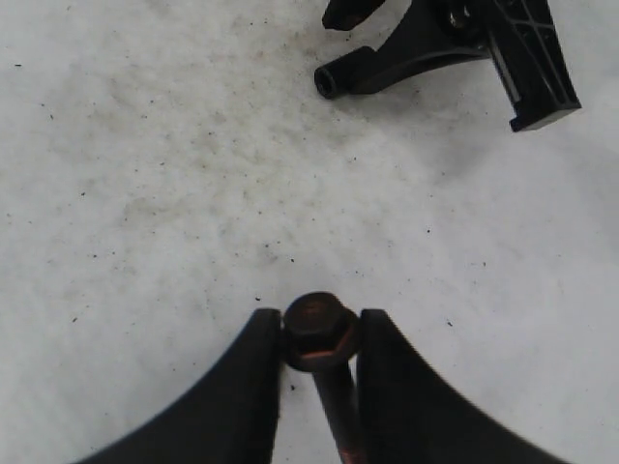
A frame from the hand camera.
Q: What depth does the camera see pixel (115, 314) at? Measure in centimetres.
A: 19
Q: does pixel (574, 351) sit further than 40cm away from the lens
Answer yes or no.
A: no
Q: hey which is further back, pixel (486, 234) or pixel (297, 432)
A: pixel (486, 234)
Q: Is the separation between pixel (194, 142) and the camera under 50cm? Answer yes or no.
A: yes
